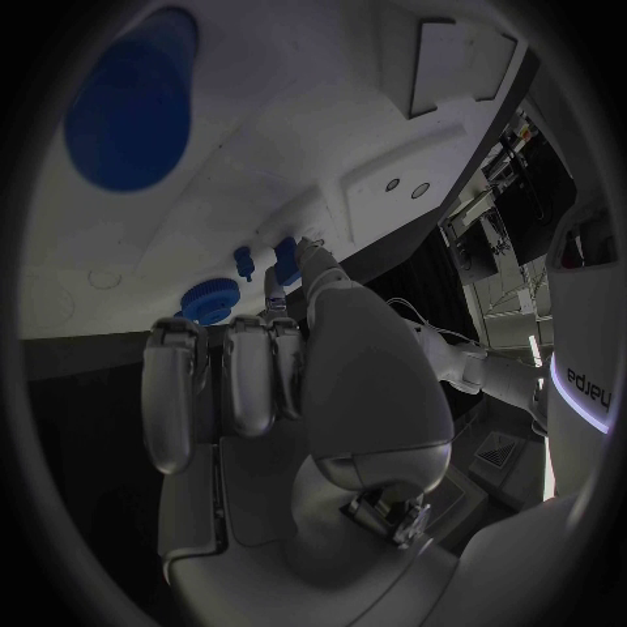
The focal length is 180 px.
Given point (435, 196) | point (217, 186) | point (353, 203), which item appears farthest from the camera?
point (435, 196)

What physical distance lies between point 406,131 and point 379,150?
0.02 meters

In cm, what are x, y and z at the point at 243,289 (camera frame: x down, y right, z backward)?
(-2.1, -7.7, -19.4)

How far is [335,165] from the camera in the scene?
93 millimetres

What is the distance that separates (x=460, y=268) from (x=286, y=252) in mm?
1548

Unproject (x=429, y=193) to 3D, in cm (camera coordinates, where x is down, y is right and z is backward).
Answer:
(-10.8, 13.6, -15.5)

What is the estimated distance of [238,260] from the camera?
128 millimetres

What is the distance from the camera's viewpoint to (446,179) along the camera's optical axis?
13.8 centimetres

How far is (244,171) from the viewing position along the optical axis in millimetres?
72

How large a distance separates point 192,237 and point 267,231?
0.05m

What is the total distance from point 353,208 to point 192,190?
11.6 centimetres

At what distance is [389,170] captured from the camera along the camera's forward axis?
0.337 feet

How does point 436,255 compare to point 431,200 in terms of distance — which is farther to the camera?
point 436,255

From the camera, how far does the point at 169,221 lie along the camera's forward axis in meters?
0.07

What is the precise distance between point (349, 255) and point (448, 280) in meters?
1.31

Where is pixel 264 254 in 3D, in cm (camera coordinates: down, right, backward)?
(-4.2, -4.0, -15.0)

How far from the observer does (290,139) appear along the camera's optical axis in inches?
2.64

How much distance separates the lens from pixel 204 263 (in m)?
0.12

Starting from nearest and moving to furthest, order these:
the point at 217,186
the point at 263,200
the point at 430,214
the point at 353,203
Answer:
the point at 217,186, the point at 263,200, the point at 353,203, the point at 430,214

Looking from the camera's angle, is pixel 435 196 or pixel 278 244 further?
pixel 435 196

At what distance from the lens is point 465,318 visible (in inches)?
40.29
